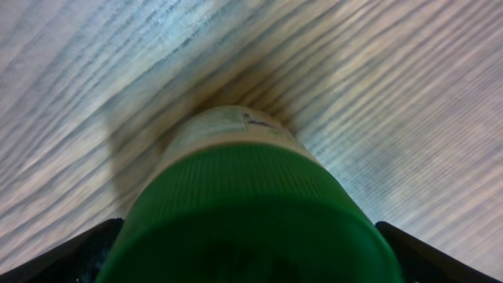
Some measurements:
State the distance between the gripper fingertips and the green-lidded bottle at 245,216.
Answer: 4.3 centimeters, roughly.
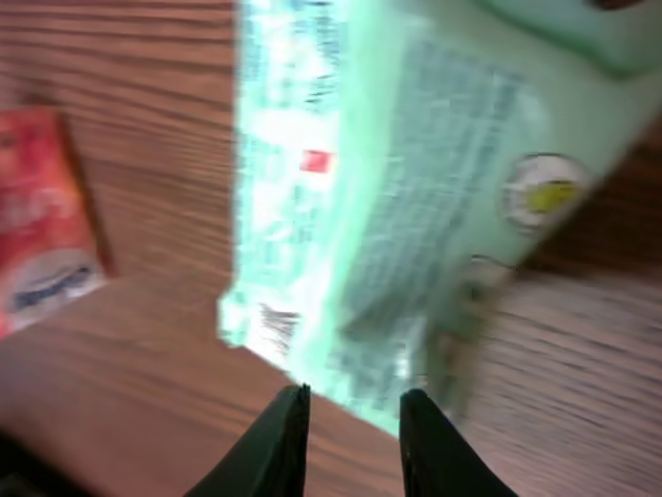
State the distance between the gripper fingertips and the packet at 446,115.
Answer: 6.5 centimeters, roughly.
